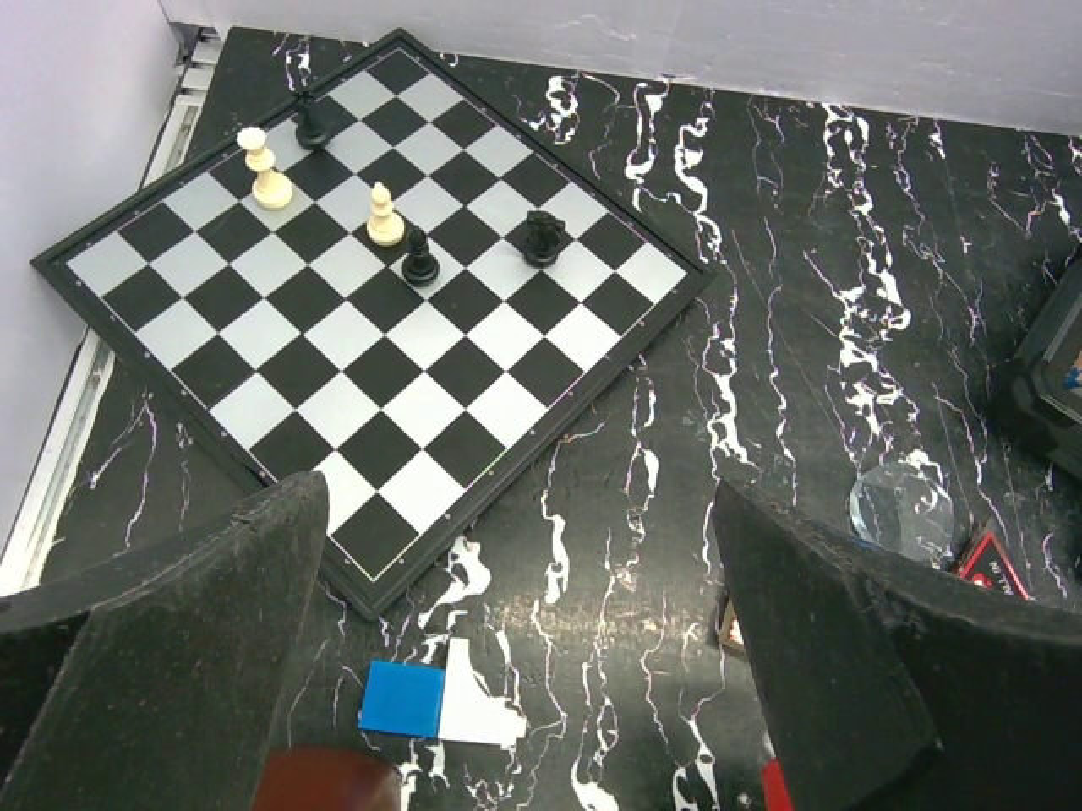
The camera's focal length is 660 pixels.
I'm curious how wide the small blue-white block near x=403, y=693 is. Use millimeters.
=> 38 mm.
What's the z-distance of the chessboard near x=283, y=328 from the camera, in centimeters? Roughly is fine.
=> 41 cm.
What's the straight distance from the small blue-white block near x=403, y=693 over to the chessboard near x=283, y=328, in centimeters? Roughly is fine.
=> 23 cm.
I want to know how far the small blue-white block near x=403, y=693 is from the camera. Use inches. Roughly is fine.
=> 13 in.
